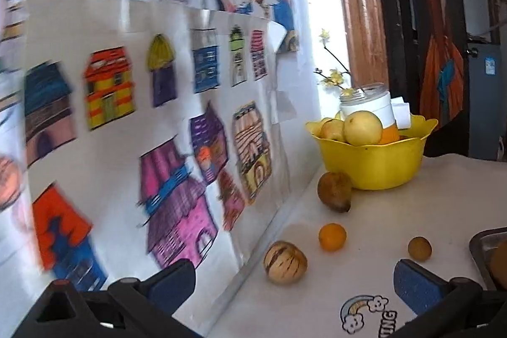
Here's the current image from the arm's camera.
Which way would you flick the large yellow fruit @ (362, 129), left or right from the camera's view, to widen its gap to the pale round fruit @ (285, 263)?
Right.
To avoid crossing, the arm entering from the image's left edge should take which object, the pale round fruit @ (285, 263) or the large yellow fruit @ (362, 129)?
The pale round fruit.
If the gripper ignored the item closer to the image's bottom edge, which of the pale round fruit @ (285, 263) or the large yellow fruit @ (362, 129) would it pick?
The large yellow fruit.
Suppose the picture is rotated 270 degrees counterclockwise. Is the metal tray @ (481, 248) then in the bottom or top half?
Bottom.
